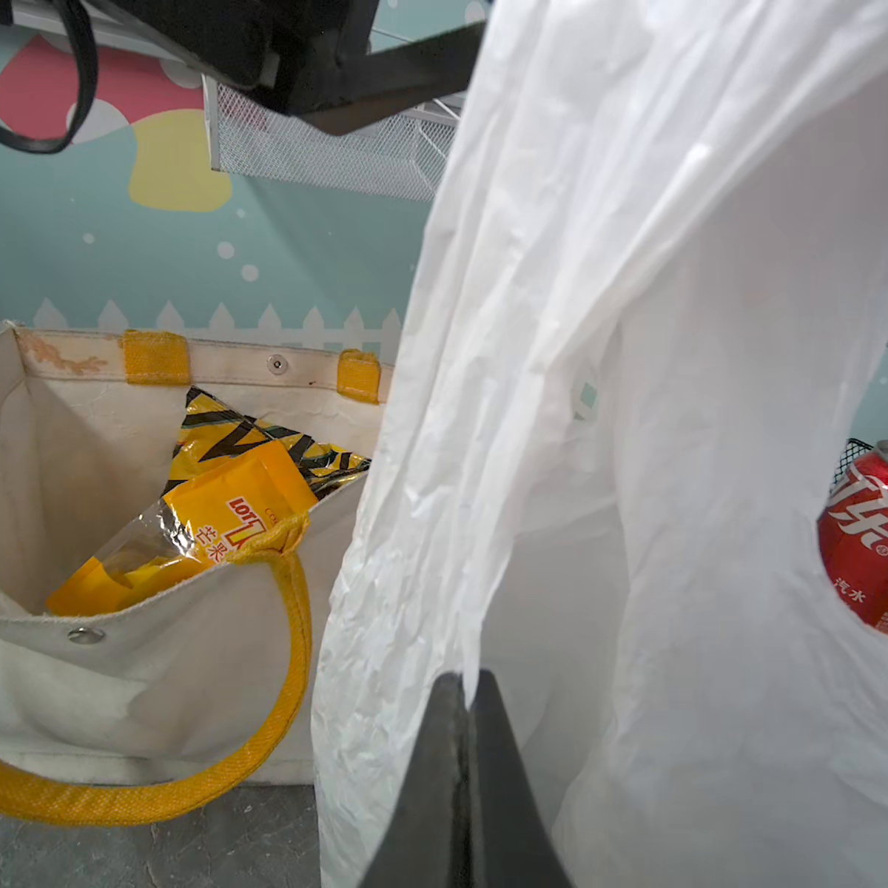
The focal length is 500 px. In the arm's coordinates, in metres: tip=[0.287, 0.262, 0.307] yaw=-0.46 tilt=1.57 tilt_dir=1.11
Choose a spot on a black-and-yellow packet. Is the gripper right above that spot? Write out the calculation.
Black-and-yellow packet: at (244, 439)
Spot straight below the gripper: (461, 708)
Offset right in the picture ≈ -0.144 m
Offset up in the picture ≈ 0.275 m
Picture right, in the arm's axes = (cos(yaw), sin(yaw)) = (cos(-0.46), sin(-0.46)) = (0.896, -0.444)
Picture up, in the arm's axes = (-sin(yaw), cos(yaw)) = (0.444, 0.896)
Move = offset right × picture right + offset up × picture up = -0.144 × (0.896, -0.444) + 0.275 × (0.444, 0.896) = (-0.007, 0.310) m
Goal = tip + move = (0.287, 0.262) + (-0.007, 0.310) = (0.280, 0.572) m
Distance to move = √((-0.007)² + 0.310²) = 0.310 m
Lined up (within 0.02 m)? 0.310 ≥ 0.02, so no
